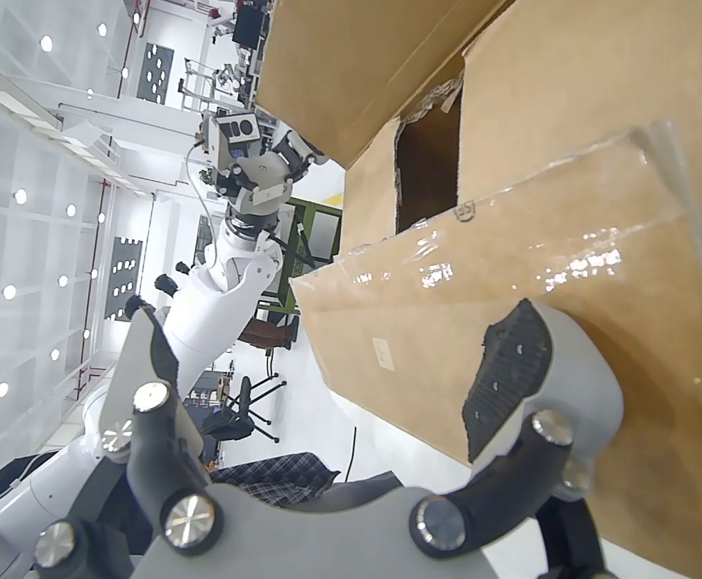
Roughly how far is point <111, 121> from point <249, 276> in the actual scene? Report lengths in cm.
621.8 centimeters
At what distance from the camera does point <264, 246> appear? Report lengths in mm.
423 millimeters
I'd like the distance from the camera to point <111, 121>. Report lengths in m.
4.799 meters
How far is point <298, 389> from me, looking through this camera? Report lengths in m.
2.849 meters
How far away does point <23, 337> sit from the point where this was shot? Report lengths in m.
4.478 meters
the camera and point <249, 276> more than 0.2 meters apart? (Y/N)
Y
